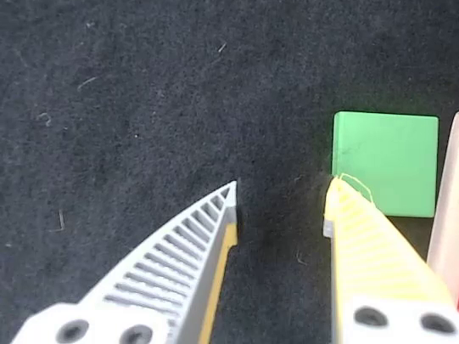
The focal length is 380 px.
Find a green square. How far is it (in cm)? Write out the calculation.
Position in the image: (386, 161)
Edge pixels: (332, 162), (437, 166)
Apparent size = sqrt((437 - 332)**2 + (166 - 162)**2) = 105 px
Physical size ~ 3.5 cm
Distance = focal length * physical size / apparent size = 380 * 3.5 / 105 = 12.7 cm
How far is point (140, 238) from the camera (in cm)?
13.6
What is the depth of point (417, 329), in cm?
6.5
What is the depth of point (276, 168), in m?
0.138
